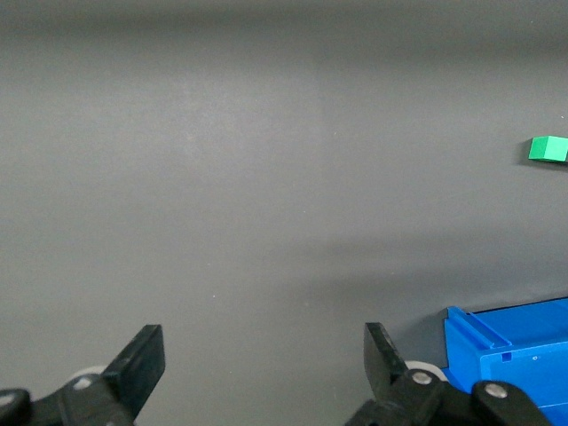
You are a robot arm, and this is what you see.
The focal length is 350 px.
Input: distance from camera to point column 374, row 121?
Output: 551 millimeters
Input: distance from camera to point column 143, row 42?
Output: 528 millimeters
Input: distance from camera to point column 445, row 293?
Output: 596 millimeters
